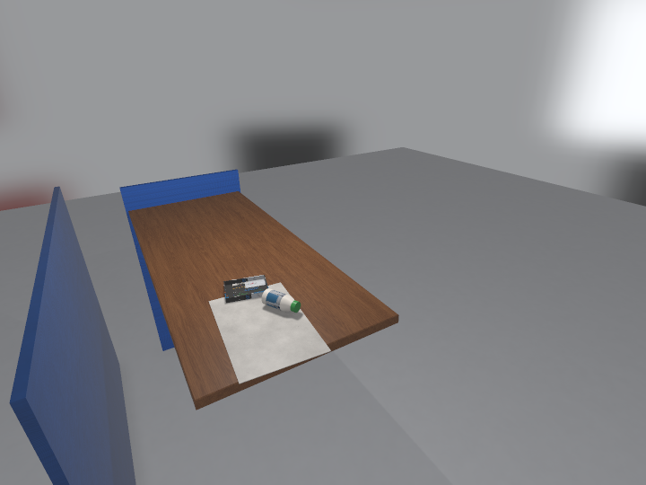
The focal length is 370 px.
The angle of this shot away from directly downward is 64°.
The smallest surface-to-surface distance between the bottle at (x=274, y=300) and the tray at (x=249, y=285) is 0.021 m.
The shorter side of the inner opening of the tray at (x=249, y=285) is 0.091 m.
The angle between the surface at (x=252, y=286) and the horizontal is 0°.
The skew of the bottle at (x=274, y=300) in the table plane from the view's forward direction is 58°.
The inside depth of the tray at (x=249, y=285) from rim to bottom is 0.013 m.
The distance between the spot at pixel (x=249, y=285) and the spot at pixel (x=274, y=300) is 0.163 m.
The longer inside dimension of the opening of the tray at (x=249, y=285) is 0.119 m.
